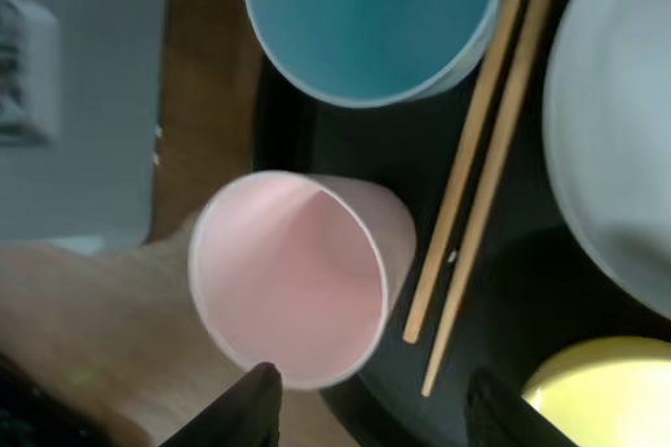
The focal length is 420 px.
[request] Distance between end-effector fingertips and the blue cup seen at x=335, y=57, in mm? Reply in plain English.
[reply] Something like 107 mm.
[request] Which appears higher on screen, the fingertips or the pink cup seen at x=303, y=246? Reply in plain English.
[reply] In the camera image, the pink cup seen at x=303, y=246 appears higher than the fingertips.
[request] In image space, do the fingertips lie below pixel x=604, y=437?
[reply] No.
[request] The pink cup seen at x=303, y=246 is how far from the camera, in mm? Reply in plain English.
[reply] It's roughly 190 mm from the lens.
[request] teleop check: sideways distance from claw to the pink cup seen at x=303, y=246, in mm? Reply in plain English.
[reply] Estimate: 31 mm left.
